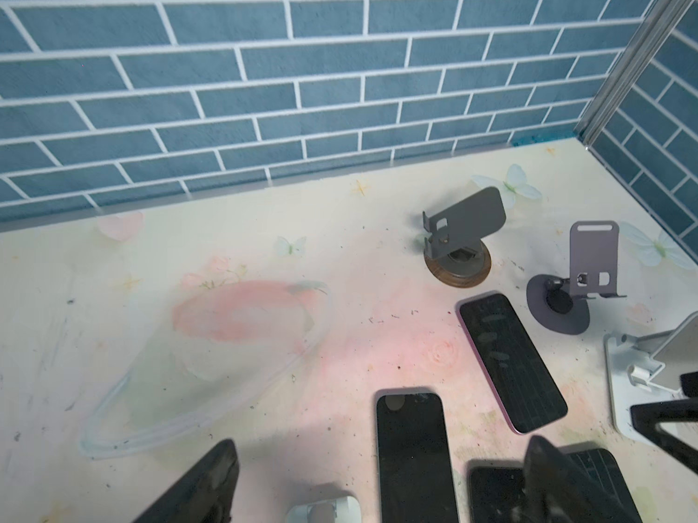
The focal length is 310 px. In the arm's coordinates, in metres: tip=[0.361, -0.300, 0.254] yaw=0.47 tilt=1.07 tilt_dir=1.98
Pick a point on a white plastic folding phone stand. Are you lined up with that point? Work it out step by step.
White plastic folding phone stand: pixel (695, 345)
Where the gripper would land if lowered straight down: (347, 485)
Offset right in the image: about 0.328 m
Offset up in the image: about 0.100 m
Image right, in the arm's axes = (cos(yaw), sin(yaw)) = (cos(0.47), sin(0.47)) = (0.892, 0.453)
Image up, in the arm's axes = (-sin(yaw), cos(yaw)) = (-0.453, 0.892)
Move = offset right * image right + offset up * image up = 0.328 * (0.892, 0.453) + 0.100 * (-0.453, 0.892) = (0.247, 0.238) m
New position = tip + move = (0.361, -0.300) + (0.247, 0.238) = (0.608, -0.062) m
Length of the move = sqrt(0.247^2 + 0.238^2) = 0.343 m
Lined up (within 0.02 m)? 0.343 >= 0.02, so no
